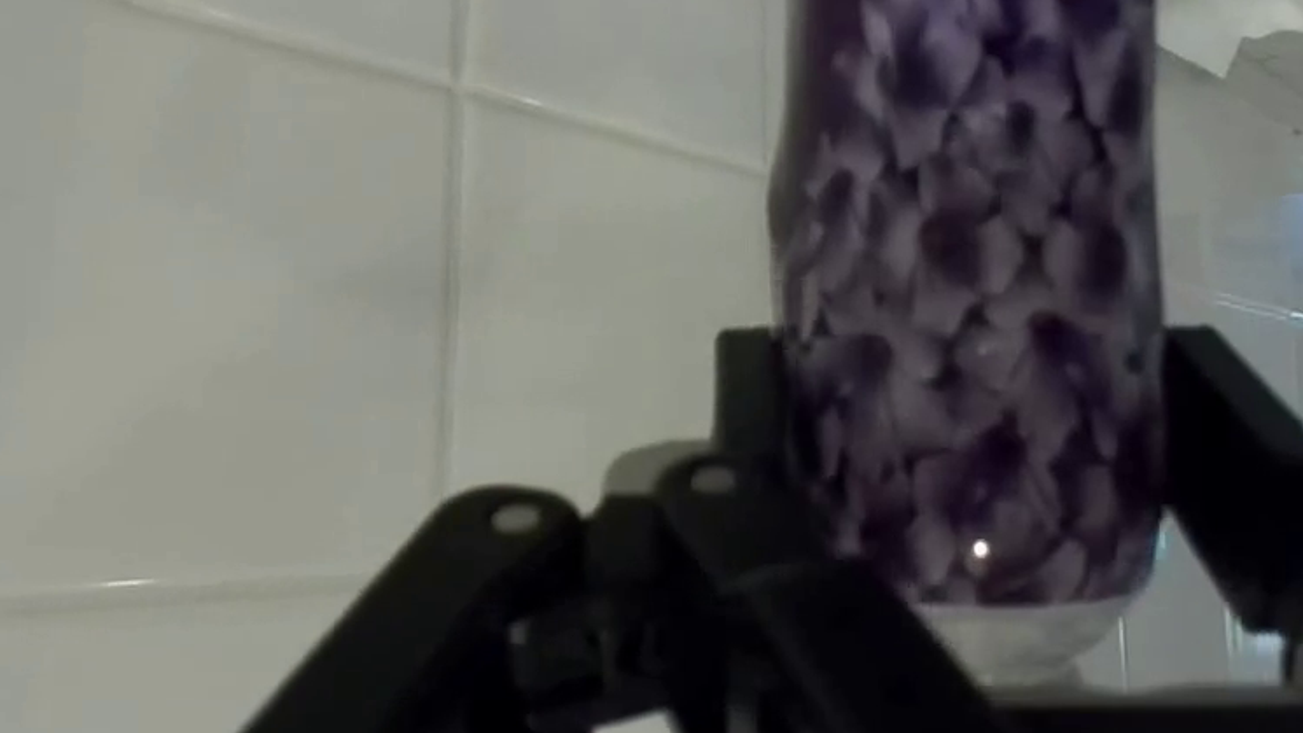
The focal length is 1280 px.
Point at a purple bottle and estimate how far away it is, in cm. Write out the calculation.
Position in the image: (962, 165)
Endpoints: (779, 148), (1150, 139)
Size in the image = √((1150 - 779)² + (148 - 139)²) = 371 px
Physical size ≈ 4.3 cm
Depth = focal length × physical size / size in the image = 1280 × 4.3 / 371 = 14.8 cm
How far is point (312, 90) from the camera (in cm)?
27.0
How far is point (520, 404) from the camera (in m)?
0.303
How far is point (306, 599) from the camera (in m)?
0.258
